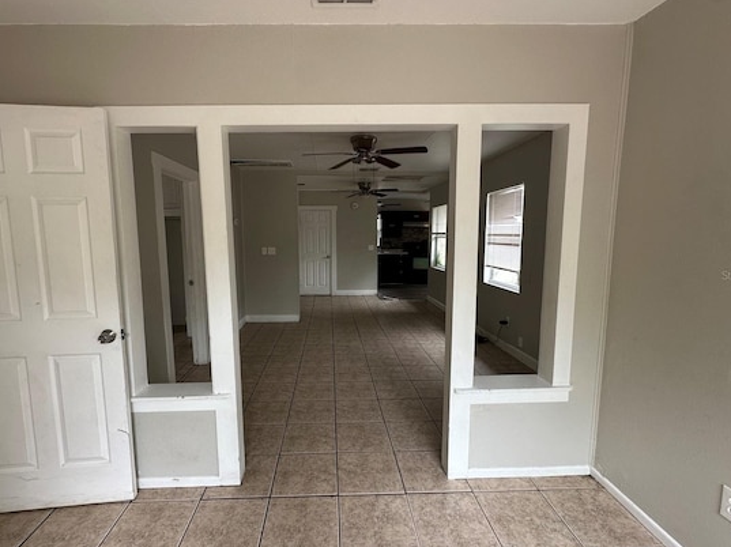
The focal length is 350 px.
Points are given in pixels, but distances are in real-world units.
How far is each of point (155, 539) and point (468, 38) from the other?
9.52 ft

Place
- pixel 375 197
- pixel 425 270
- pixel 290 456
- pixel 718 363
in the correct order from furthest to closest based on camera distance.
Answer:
pixel 425 270 > pixel 375 197 > pixel 290 456 > pixel 718 363

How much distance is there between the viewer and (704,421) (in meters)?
1.57

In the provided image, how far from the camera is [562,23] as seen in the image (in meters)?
1.85

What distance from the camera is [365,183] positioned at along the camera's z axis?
642 cm

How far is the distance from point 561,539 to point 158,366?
9.69 ft

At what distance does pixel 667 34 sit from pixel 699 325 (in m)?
1.30

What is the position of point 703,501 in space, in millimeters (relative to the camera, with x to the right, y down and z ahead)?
(1384, 944, 1574)

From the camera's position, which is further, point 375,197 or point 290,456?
point 375,197

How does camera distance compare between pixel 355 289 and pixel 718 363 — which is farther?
pixel 355 289

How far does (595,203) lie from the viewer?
1987 millimetres

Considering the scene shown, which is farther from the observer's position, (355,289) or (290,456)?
(355,289)

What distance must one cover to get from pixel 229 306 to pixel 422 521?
1477 millimetres

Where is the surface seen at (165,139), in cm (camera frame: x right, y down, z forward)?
(-170, -113, 282)

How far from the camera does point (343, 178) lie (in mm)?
6515

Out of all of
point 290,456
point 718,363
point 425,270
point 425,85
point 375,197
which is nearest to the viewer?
point 718,363

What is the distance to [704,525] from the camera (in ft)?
5.16

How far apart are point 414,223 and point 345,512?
10.4m

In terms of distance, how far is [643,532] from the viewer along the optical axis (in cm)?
181

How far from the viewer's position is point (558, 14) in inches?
69.7

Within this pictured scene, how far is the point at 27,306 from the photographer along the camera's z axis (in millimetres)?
1592

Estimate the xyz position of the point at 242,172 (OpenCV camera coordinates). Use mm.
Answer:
(-1939, -1583, 5328)

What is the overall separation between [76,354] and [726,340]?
2870 millimetres
